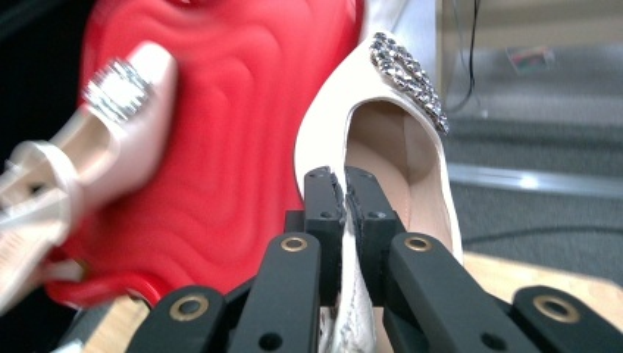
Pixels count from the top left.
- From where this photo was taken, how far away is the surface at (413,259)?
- 2.6 in
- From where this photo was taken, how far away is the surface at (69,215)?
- 8.7 in
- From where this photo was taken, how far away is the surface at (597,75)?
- 58.0 in
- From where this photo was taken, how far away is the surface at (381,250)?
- 3.2 in
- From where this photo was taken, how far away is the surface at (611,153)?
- 48.1 in
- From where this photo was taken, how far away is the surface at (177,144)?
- 10.1 in
